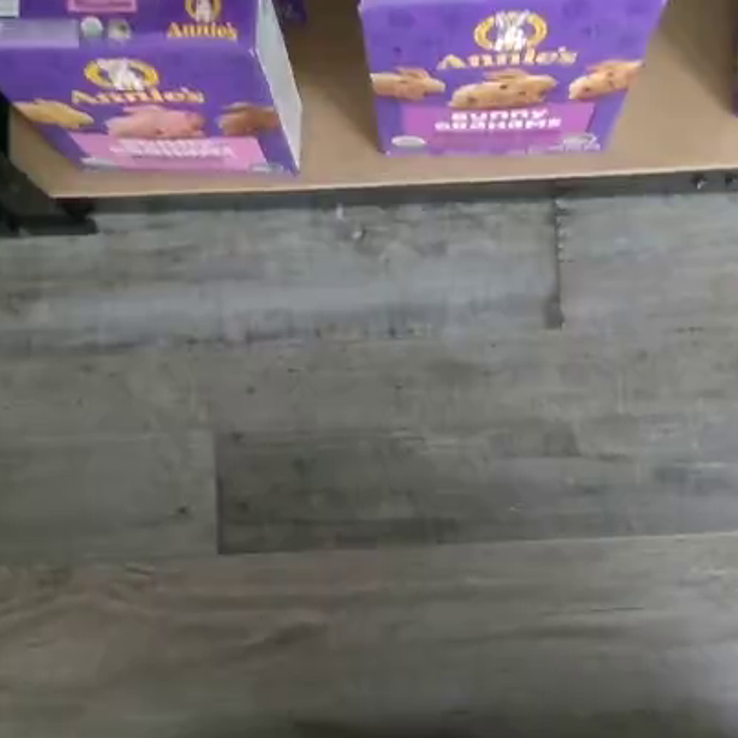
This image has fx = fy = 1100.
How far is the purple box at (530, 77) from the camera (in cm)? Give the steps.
Physical span ≈ 13.6 cm
Edges: (371, 77), (634, 77)
Apparent span = 634 − 371 = 263 px
Distance = focal length × physical span ÷ apparent span = 1100 × 13.6 ÷ 263 = 56.9 cm
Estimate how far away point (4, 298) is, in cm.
77.8
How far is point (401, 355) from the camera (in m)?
0.756
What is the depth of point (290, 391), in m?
0.759
